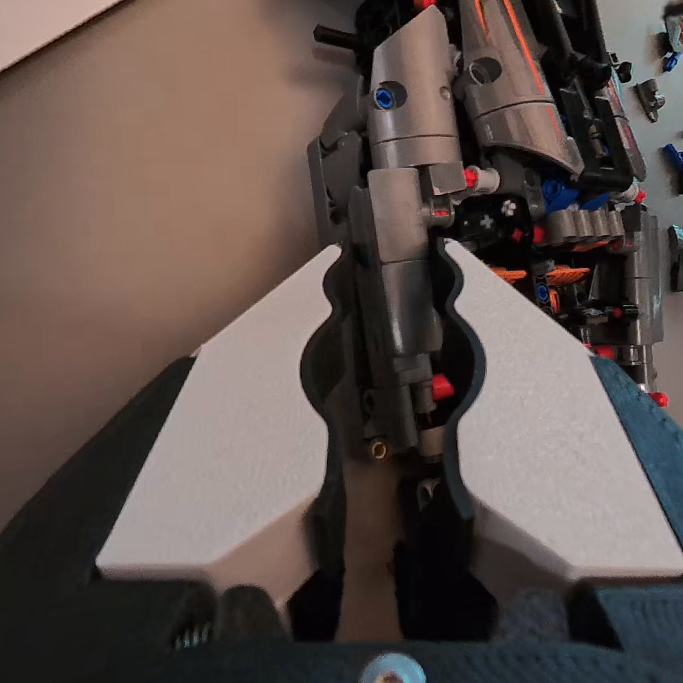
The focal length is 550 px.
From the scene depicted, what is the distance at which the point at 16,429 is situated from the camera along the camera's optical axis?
13.6 cm

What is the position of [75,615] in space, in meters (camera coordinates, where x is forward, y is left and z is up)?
(0.064, 0.027, -0.028)

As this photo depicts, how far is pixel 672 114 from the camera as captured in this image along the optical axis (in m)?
0.29

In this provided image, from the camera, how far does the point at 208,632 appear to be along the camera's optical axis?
68 millimetres

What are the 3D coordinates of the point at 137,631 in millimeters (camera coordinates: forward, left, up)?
(62, 20, -29)

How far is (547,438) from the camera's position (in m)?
0.08

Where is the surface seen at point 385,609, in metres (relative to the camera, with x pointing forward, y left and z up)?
(0.176, -0.015, -0.081)

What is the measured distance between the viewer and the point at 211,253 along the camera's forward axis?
0.16 meters

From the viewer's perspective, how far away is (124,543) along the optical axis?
0.230 ft

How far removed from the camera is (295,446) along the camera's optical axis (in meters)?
0.08

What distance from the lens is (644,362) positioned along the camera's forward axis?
19.0 centimetres

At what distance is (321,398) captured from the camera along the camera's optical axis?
0.11m
